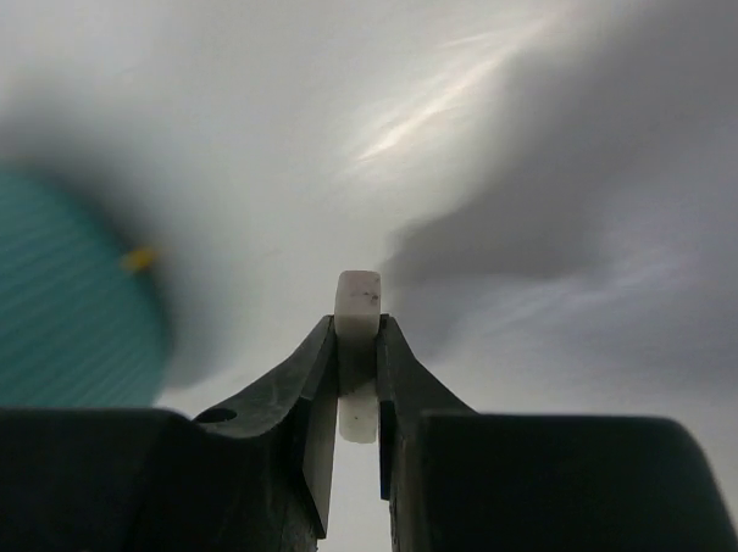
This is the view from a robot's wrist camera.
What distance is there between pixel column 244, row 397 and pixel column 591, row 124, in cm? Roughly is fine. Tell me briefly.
Estimated: 10 centimeters.
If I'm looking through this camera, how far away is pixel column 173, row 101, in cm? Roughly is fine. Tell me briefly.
Looks like 16 centimeters.
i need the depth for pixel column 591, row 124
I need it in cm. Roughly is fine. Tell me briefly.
Roughly 11 centimeters from the viewpoint.
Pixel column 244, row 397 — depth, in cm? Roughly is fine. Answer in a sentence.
It's about 8 centimeters away.
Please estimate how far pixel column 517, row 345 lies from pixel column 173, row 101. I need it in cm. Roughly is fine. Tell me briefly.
~14 centimeters
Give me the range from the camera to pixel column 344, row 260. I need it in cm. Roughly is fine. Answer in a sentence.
It's about 17 centimeters away.
